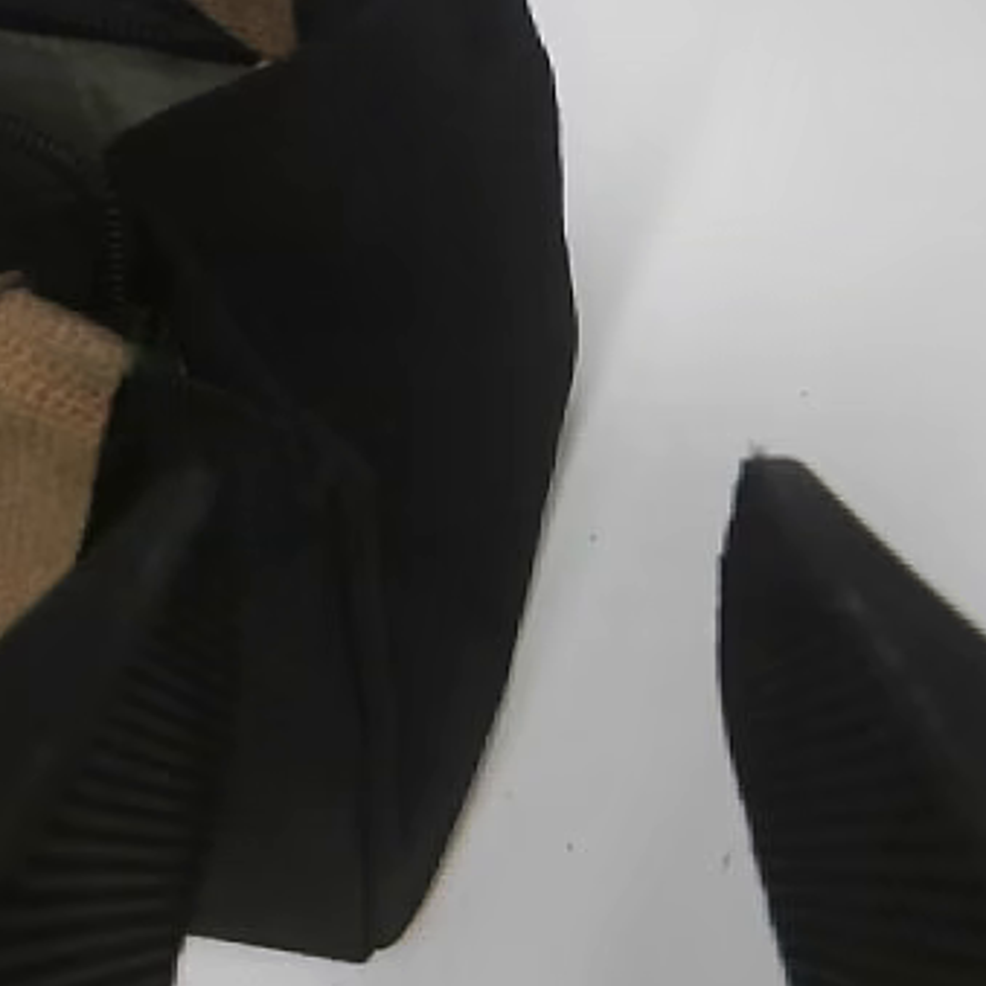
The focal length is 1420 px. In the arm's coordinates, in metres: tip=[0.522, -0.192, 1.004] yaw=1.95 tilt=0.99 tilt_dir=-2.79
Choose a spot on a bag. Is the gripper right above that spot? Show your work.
Bag: pixel (71, 327)
Spot straight below the gripper: (438, 949)
Gap right in the picture ≈ -0.052 m
Gap up in the picture ≈ 0.054 m
Picture right, in the arm's axes = (cos(yaw), sin(yaw)) = (cos(1.95), sin(1.95)) = (-0.370, 0.929)
Picture up, in the arm's axes = (-sin(yaw), cos(yaw)) = (-0.929, -0.370)
Move = gap right * picture right + gap up * picture up = -0.052 * (-0.370, 0.929) + 0.054 * (-0.929, -0.370) = (-0.031, -0.068) m
Target = tip + move = (0.522, -0.192) + (-0.031, -0.068) = (0.491, -0.260) m
Length of the move = sqrt((-0.031)^2 + (-0.068)^2) = 0.075 m
Lined up (within 0.02 m)? 0.075 >= 0.02, so no
